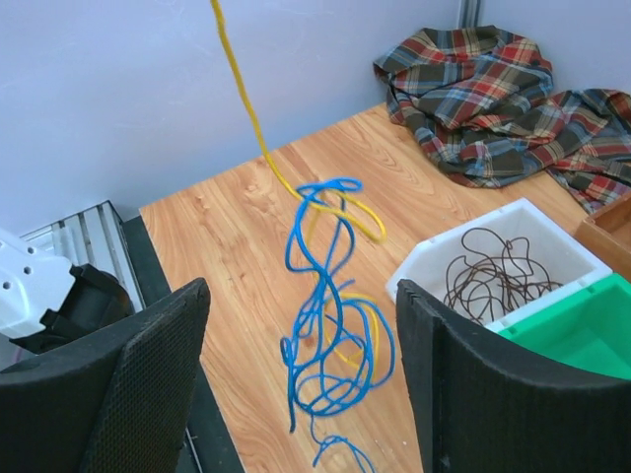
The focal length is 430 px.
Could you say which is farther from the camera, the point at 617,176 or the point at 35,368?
the point at 617,176

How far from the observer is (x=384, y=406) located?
41.7cm

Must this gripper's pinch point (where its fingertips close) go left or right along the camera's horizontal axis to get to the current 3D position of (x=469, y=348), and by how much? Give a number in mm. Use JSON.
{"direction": "right", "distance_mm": 35}

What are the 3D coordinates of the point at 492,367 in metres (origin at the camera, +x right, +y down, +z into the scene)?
(0.030, 0.022, 0.072)

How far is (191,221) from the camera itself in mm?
628

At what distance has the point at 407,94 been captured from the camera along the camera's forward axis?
72.1 cm

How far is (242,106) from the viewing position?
697 millimetres

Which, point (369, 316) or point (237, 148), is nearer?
point (369, 316)

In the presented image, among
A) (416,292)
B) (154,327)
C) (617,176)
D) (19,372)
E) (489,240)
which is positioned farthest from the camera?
(617,176)

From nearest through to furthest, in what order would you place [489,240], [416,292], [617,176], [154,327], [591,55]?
[154,327], [416,292], [489,240], [617,176], [591,55]

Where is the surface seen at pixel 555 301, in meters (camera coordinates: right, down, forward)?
(0.218, 0.059, 0.381)

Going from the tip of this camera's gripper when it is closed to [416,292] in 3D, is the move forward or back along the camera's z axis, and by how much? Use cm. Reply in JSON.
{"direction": "back", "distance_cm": 2.5}

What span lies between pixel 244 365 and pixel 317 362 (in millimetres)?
81

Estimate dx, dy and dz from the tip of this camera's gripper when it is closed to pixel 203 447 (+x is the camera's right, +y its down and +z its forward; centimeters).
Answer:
(-10.8, 19.4, 27.7)

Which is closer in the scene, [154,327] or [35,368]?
[35,368]

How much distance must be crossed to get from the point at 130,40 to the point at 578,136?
0.645 metres

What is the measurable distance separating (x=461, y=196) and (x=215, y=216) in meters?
0.357

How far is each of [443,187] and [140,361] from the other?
1.881 ft

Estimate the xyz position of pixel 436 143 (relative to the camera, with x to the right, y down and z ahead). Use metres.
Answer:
(0.181, -0.140, 0.632)

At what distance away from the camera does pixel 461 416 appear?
0.081m

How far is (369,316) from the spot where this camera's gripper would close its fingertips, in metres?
0.350

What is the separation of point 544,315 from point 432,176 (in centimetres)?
30.3

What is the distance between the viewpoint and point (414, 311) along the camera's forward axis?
12.0cm

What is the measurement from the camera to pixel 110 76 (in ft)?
1.887

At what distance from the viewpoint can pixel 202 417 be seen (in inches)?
17.58

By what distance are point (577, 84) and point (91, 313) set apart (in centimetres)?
76.7

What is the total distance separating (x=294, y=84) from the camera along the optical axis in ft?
2.355
